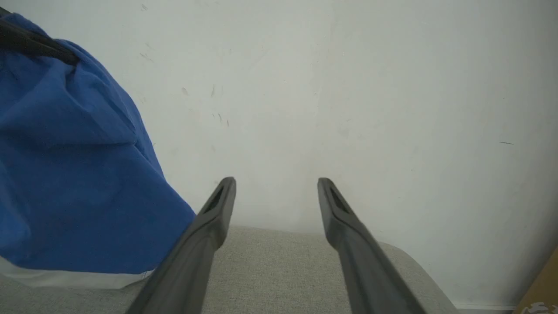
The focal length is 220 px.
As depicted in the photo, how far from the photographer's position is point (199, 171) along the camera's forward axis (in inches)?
20.90

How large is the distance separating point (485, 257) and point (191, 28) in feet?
3.108

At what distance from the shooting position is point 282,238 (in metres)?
0.421

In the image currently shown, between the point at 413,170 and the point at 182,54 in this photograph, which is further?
the point at 413,170

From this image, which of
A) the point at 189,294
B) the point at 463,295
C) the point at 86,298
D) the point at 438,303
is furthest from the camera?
the point at 463,295

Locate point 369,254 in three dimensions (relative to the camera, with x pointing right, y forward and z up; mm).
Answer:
(27, 63, -29)

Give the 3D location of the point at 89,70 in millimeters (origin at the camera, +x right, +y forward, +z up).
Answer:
(-152, 168, 70)

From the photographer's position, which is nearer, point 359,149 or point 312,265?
point 312,265

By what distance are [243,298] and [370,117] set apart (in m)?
0.426

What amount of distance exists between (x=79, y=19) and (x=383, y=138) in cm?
70.4

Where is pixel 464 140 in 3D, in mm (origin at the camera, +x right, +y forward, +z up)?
(439, 488, 37)

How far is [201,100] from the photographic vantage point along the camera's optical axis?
47.5 cm

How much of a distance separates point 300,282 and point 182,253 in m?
0.295

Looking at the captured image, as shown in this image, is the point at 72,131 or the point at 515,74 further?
the point at 515,74

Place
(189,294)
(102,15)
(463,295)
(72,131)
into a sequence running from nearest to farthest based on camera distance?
(189,294) → (72,131) → (102,15) → (463,295)

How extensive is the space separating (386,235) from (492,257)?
322 millimetres

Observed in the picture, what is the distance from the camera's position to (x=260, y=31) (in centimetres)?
43.3

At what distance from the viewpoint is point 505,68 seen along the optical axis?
1.442 feet

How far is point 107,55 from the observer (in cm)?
44.4

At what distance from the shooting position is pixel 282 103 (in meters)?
0.476

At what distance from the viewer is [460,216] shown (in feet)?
1.777

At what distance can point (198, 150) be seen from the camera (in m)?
0.513

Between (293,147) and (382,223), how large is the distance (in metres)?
0.311
